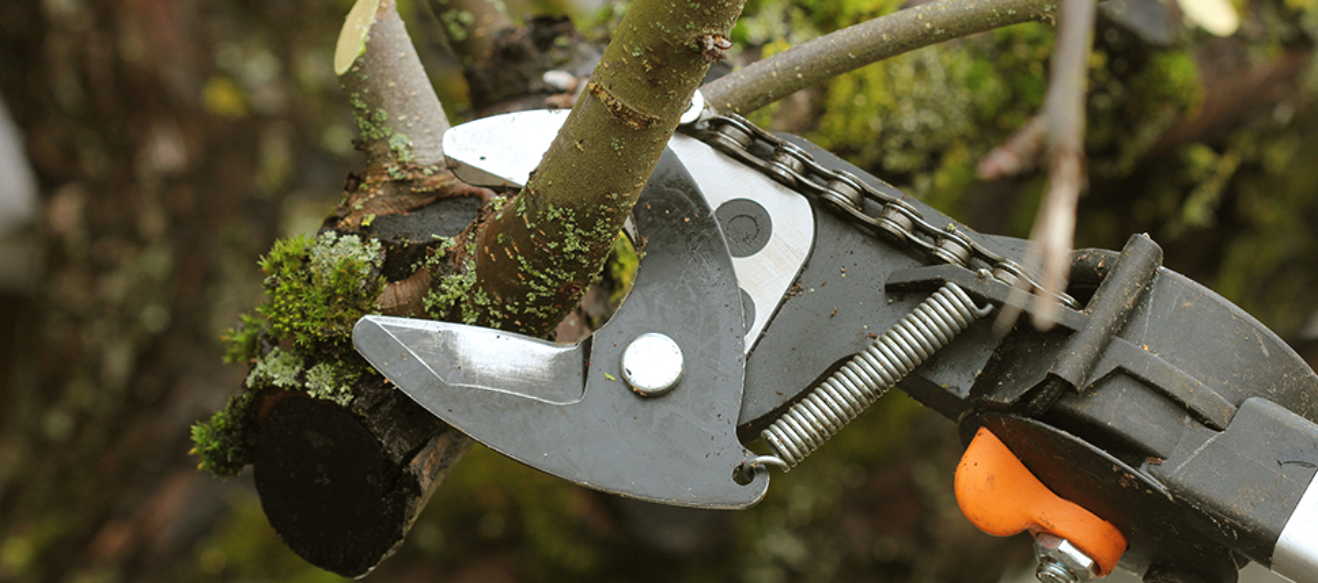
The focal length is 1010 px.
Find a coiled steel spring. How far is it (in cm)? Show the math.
Position in the image: (870, 374)
Endpoints: (761, 464), (968, 295)
Apparent span = √((968 − 761)² + (464 − 295)²) = 267 px
Physical span ≈ 5.6 cm
Distance from the camera = focal length × physical span / apparent span = 1010 × 5.6 / 267 = 21.2 cm
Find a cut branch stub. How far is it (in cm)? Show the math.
Position in the image: (347, 481)
Endpoints: (257, 484), (455, 462)
Apparent span = √((455 − 257)² + (484 − 462)²) = 199 px
Physical span ≈ 4.6 cm
Distance from the camera = focal length × physical span / apparent span = 1010 × 4.6 / 199 = 23.3 cm
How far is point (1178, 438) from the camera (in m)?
0.20
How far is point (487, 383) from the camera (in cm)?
20.7
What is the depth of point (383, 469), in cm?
22.7
